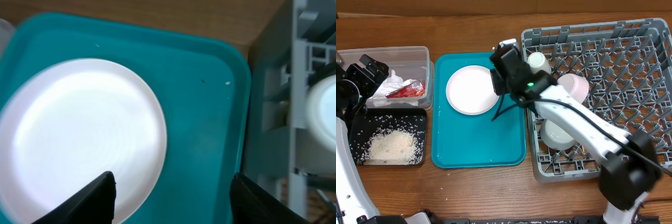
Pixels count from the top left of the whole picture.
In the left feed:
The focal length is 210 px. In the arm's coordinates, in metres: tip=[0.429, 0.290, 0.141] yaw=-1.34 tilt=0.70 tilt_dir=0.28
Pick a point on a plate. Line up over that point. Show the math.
Plate: at (77, 139)
Where the gripper would land: (177, 172)
Offset right in the image ~ -0.119 m
Offset up in the image ~ 0.036 m
Image right, in the arm's axes = (cos(yaw), sin(yaw)) = (cos(-1.34), sin(-1.34)) = (0.229, -0.973)
Image up, in the arm's axes = (-sin(yaw), cos(yaw)) = (0.973, 0.229)
Move = offset right * image right + offset up * image up = -0.119 * (0.229, -0.973) + 0.036 * (0.973, 0.229) = (0.008, 0.124) m
Target = tip + move = (0.429, 0.290) + (0.008, 0.124) = (0.437, 0.414) m
Distance to move = sqrt(0.008**2 + 0.124**2) = 0.124 m
Lined up before the move (within 0.02 m)? 0.124 >= 0.02, so no
